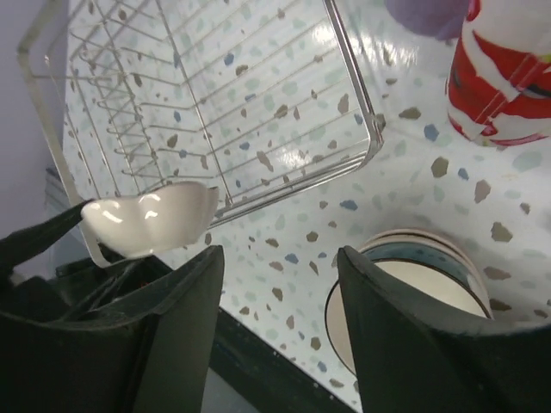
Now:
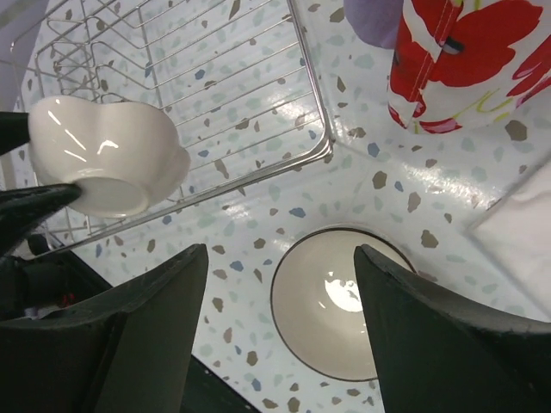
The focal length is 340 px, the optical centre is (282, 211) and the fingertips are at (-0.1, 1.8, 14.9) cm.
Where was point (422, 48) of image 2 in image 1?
[491, 86]
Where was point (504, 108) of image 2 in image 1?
out of view
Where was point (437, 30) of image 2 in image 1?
[514, 76]
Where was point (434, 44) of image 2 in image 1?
[509, 86]
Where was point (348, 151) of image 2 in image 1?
[401, 136]
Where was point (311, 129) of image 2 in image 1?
[356, 113]
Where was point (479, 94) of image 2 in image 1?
out of view
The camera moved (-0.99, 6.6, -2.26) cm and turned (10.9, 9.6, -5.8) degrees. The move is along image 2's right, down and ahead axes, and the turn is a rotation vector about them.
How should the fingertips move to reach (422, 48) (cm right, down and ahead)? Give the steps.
In image 1: (491, 86)
Lens distortion: small
With the camera's turn undone = (491, 86) rotated by (-10.9, -9.6, 5.8) degrees = (419, 179)
Disparity in y = 179 − 48 = 131 px
Pixels from centre = 179 − 211 = -32 px
Depth = (focal length × move down − pixels from centre × move ahead) / disparity = (340 × 6.6 − (-32) × (-2.26)) / 131 = (2244 − 72.32) / 131 = 2171.68 / 131 = 16.6 cm
Right of the camera ≈ 6.9 cm
Down from the camera ≈ -8.1 cm
From the fingertips = (right, down, depth) − fingertips = (6.9, -8.1, 16.6) − (-0.1, 1.8, 14.9) = (7.0, -9.9, 1.7) cm
Between the fingers? no
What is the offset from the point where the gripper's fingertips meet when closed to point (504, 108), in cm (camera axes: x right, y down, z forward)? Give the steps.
In image 1: out of view, so can't triangulate
Estimated depth ≈ 21.2 cm
Right of the camera ≈ 14.0 cm
Down from the camera ≈ -6.5 cm
From the fingertips = (right, down, depth) − fingertips = (14.0, -6.5, 21.2) − (-0.1, 1.8, 14.9) = (14.1, -8.3, 6.3) cm
Between the fingers? no
